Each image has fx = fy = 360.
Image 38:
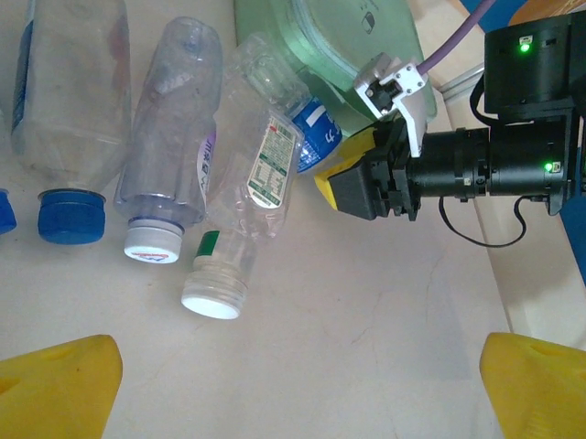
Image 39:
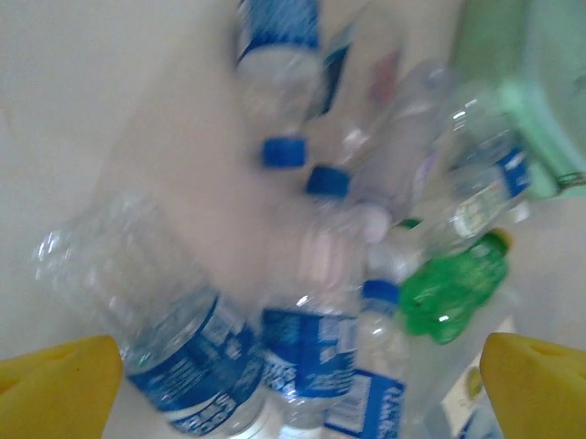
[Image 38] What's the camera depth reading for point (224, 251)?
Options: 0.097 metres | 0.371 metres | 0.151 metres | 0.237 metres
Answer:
0.237 metres
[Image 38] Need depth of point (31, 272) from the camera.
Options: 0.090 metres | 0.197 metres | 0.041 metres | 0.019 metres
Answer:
0.197 metres
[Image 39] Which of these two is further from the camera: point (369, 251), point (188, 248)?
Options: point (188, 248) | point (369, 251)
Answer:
point (369, 251)
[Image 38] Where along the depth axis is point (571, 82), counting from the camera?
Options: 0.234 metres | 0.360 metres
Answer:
0.234 metres
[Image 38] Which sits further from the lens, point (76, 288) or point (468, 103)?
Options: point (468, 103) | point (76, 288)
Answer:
point (468, 103)
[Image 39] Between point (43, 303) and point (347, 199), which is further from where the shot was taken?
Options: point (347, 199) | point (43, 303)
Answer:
point (347, 199)
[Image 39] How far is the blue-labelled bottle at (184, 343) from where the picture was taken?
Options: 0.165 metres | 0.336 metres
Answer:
0.165 metres
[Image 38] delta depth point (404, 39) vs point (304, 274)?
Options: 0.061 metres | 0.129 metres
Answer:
0.129 metres
